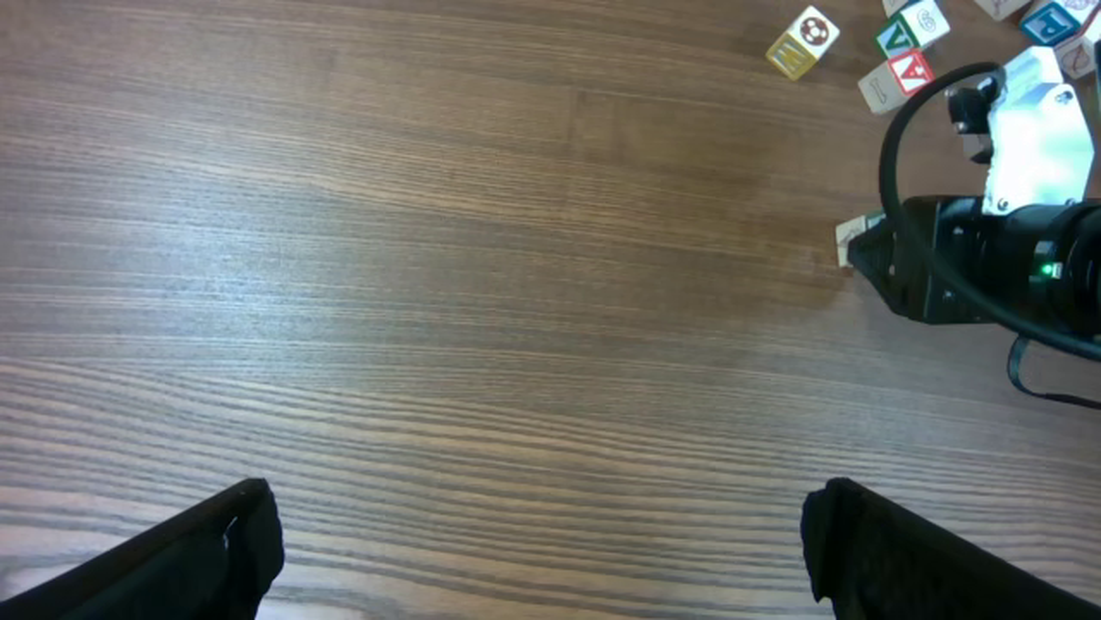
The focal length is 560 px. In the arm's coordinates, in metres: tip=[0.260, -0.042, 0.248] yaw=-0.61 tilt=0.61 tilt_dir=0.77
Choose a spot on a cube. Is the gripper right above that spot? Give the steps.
Cube: pixel (900, 76)
Where the gripper would land: (495, 423)
Offset right in the image ≈ 0.278 m
Offset up in the image ≈ 0.241 m
Image right, in the arm's axes = (cos(yaw), sin(yaw)) = (cos(-0.61), sin(-0.61)) = (0.820, -0.573)
Image up, in the arm's axes = (-sin(yaw), cos(yaw)) = (0.573, 0.820)
Move = offset right × image right + offset up × image up = 0.278 × (0.820, -0.573) + 0.241 × (0.573, 0.820) = (0.366, 0.038) m
New position = tip + move = (0.260, -0.042) + (0.366, 0.038) = (0.626, -0.004) m
Distance to move = √(0.366² + 0.038²) = 0.368 m
Lined up (within 0.02 m)? 0.368 ≥ 0.02, so no
